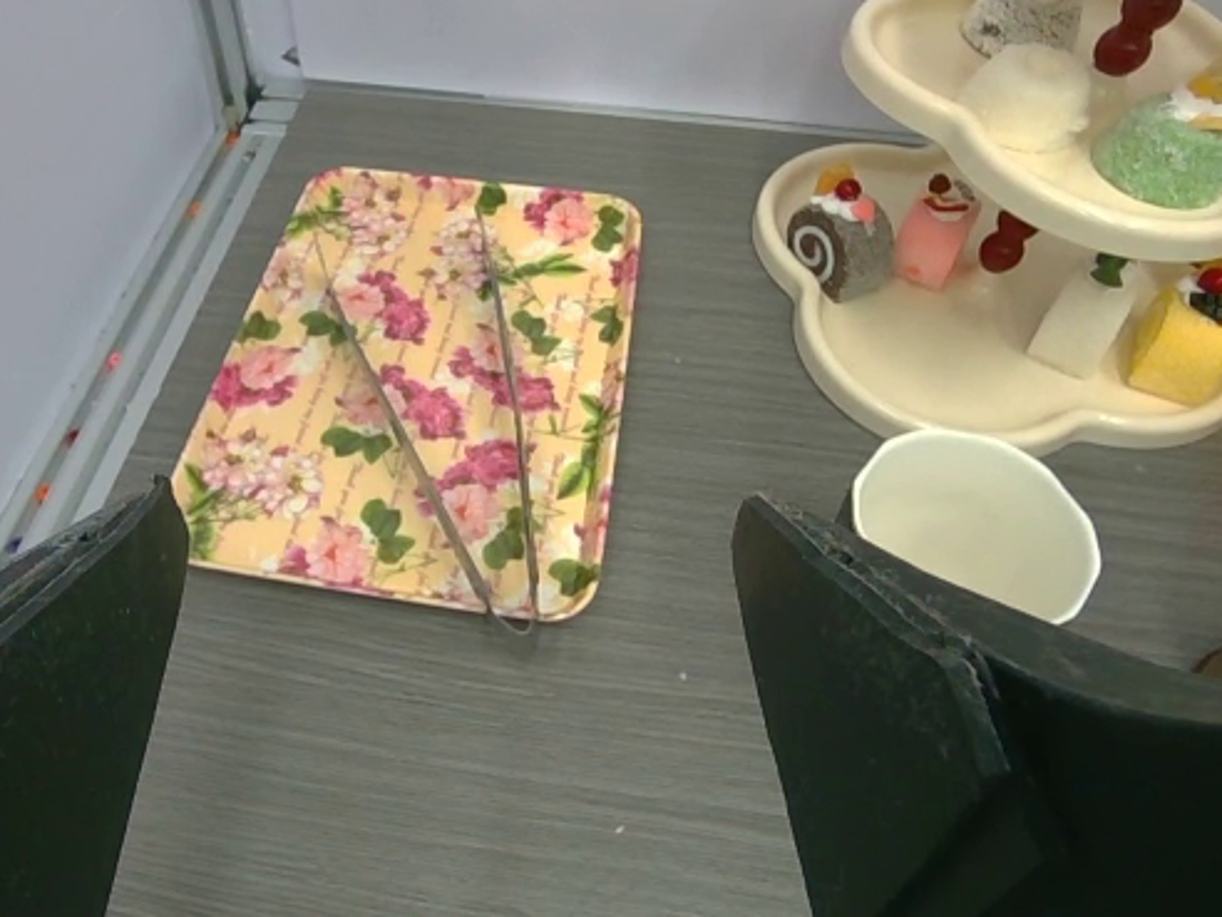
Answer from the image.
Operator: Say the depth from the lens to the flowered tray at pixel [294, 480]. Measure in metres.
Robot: It's roughly 0.488 m from the lens.
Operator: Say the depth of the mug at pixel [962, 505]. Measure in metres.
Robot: It's roughly 0.371 m from the lens.
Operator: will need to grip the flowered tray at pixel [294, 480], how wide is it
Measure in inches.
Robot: Just about 8.6 in.
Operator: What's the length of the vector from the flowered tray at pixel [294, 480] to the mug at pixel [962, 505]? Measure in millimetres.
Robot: It's about 302 mm.
